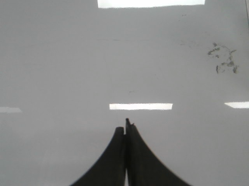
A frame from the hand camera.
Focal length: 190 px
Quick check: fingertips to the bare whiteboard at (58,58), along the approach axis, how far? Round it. The forward distance from the fingertips along the tool axis to the bare whiteboard at (58,58) is 25 centimetres.
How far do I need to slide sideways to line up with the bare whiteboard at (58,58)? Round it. To be in line with the bare whiteboard at (58,58), the fingertips should slide 12 centimetres left.
